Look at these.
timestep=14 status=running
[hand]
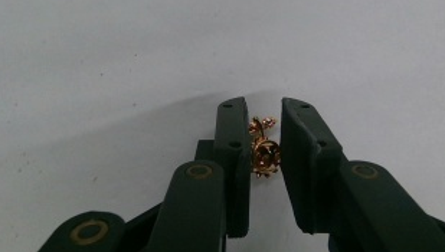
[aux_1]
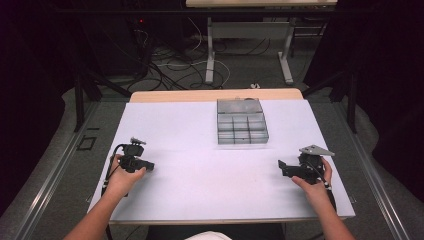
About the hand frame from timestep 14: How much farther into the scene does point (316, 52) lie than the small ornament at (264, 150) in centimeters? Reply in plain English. The camera's distance to point (316, 52) is greater than its distance to the small ornament at (264, 150) by 2.2 cm.
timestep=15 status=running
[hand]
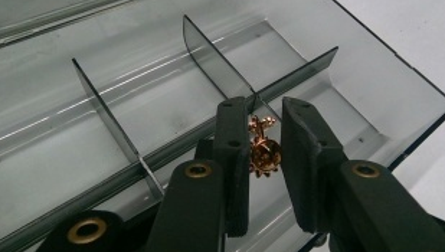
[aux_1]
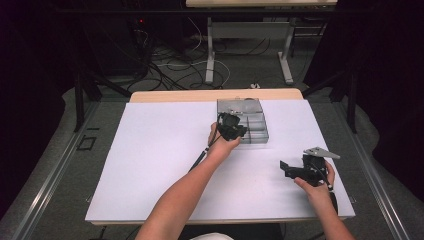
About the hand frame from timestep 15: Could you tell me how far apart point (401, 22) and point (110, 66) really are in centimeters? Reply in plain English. The distance from point (401, 22) to point (110, 66) is 20.7 cm.
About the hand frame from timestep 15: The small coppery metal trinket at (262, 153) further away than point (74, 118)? No
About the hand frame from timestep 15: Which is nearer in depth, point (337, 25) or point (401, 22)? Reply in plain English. Depth-wise, of point (337, 25) and point (401, 22), the nearer is point (337, 25).
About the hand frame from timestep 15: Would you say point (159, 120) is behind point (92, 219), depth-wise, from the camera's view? Yes
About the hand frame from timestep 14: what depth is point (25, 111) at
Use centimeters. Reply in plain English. Point (25, 111) appears at a camera distance of 11.3 cm.
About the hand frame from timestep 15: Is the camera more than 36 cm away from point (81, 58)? No
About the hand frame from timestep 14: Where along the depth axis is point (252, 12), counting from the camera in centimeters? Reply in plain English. The depth of point (252, 12) is 12.5 cm.
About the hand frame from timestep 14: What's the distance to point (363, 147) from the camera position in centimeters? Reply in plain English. The image puts point (363, 147) at a depth of 12.4 cm.
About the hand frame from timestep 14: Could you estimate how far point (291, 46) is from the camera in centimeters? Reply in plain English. The range from the camera to point (291, 46) is 12.5 cm.
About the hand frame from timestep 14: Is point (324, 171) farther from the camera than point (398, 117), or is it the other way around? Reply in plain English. Of point (324, 171) and point (398, 117), the one with the larger depth is point (398, 117).
